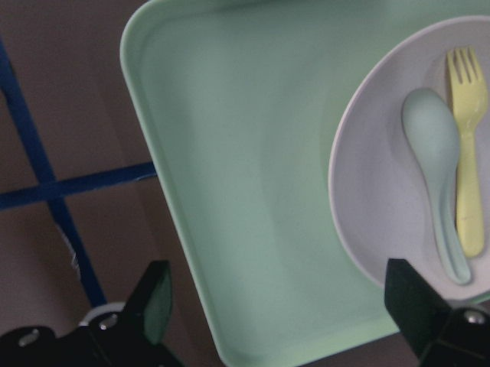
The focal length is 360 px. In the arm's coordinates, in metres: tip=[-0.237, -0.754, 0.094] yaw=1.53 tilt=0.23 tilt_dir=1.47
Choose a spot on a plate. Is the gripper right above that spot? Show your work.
Plate: at (378, 193)
Going straight down, the gripper lands at: (243, 215)
Offset right in the picture ≈ 0.094 m
Offset up in the picture ≈ 0.011 m
Picture right, in the arm's axes = (cos(yaw), sin(yaw)) = (cos(1.53), sin(1.53)) = (0.041, 0.999)
Picture up, in the arm's axes = (-sin(yaw), cos(yaw)) = (-0.999, 0.041)
Move = offset right × picture right + offset up × picture up = 0.094 × (0.041, 0.999) + 0.011 × (-0.999, 0.041) = (-0.007, 0.094) m
Goal = tip + move = (-0.237, -0.754) + (-0.007, 0.094) = (-0.244, -0.660) m
Distance to move = √((-0.007)² + 0.094²) = 0.094 m
Lined up (within 0.02 m)? 0.094 ≥ 0.02, so no
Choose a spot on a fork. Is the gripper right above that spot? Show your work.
Fork: at (468, 86)
Going straight down, the gripper lands at: (243, 215)
Offset right in the picture ≈ 0.147 m
Offset up in the picture ≈ 0.082 m
Picture right, in the arm's axes = (cos(yaw), sin(yaw)) = (cos(1.53), sin(1.53)) = (0.041, 0.999)
Picture up, in the arm's axes = (-sin(yaw), cos(yaw)) = (-0.999, 0.041)
Move = offset right × picture right + offset up × picture up = 0.147 × (0.041, 0.999) + 0.082 × (-0.999, 0.041) = (-0.076, 0.150) m
Goal = tip + move = (-0.237, -0.754) + (-0.076, 0.150) = (-0.313, -0.604) m
Distance to move = √((-0.076)² + 0.150²) = 0.168 m
Lined up (within 0.02 m)? 0.168 ≥ 0.02, so no
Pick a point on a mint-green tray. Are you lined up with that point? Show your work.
Mint-green tray: at (242, 87)
Going straight down, the gripper lands at: (243, 215)
Offset right in the picture ≈ 0.001 m
Offset up in the picture ≈ 0.082 m
Picture right, in the arm's axes = (cos(yaw), sin(yaw)) = (cos(1.53), sin(1.53)) = (0.041, 0.999)
Picture up, in the arm's axes = (-sin(yaw), cos(yaw)) = (-0.999, 0.041)
Move = offset right × picture right + offset up × picture up = 0.001 × (0.041, 0.999) + 0.082 × (-0.999, 0.041) = (-0.082, 0.004) m
Goal = tip + move = (-0.237, -0.754) + (-0.082, 0.004) = (-0.319, -0.750) m
Distance to move = √((-0.082)² + 0.004²) = 0.082 m
Lined up (within 0.02 m)? 0.082 ≥ 0.02, so no
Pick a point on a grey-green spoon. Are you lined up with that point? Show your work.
Grey-green spoon: at (429, 125)
Going straight down, the gripper lands at: (243, 215)
Offset right in the picture ≈ 0.120 m
Offset up in the picture ≈ 0.057 m
Picture right, in the arm's axes = (cos(yaw), sin(yaw)) = (cos(1.53), sin(1.53)) = (0.041, 0.999)
Picture up, in the arm's axes = (-sin(yaw), cos(yaw)) = (-0.999, 0.041)
Move = offset right × picture right + offset up × picture up = 0.120 × (0.041, 0.999) + 0.057 × (-0.999, 0.041) = (-0.052, 0.122) m
Goal = tip + move = (-0.237, -0.754) + (-0.052, 0.122) = (-0.289, -0.632) m
Distance to move = √((-0.052)² + 0.122²) = 0.133 m
Lined up (within 0.02 m)? 0.133 ≥ 0.02, so no
